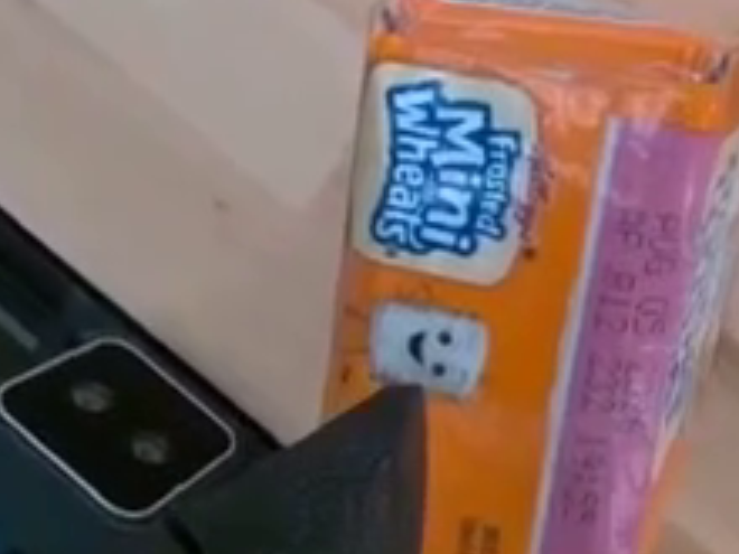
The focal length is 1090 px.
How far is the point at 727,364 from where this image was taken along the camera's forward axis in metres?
0.236

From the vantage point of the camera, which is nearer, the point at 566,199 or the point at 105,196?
the point at 566,199

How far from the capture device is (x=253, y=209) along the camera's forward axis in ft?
0.900

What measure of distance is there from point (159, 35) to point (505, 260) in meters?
0.176

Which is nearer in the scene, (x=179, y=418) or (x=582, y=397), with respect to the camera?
(x=582, y=397)

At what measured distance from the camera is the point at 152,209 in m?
0.285

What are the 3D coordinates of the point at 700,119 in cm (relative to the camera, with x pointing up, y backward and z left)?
(1.7, -11.1, -3.5)

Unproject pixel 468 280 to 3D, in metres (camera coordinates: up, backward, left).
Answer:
(0.000, -0.123, -0.011)

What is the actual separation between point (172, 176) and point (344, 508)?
0.685 feet

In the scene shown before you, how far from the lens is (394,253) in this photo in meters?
0.125

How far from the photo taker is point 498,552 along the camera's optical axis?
5.07 inches

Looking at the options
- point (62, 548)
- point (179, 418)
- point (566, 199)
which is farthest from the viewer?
point (179, 418)

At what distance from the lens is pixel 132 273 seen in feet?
0.957

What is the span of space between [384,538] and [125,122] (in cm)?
20.9

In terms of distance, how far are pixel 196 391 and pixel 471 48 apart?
182 millimetres

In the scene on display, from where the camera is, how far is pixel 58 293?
299 mm

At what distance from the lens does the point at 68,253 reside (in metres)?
0.298

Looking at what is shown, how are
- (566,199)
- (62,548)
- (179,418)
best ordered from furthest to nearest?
(179,418), (62,548), (566,199)

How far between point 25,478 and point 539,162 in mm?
164

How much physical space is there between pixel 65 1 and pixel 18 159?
4.3 centimetres

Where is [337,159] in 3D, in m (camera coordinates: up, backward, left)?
(0.028, -0.263, 0.006)

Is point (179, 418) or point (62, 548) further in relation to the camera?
point (179, 418)

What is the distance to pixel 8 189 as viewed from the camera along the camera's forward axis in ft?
0.986
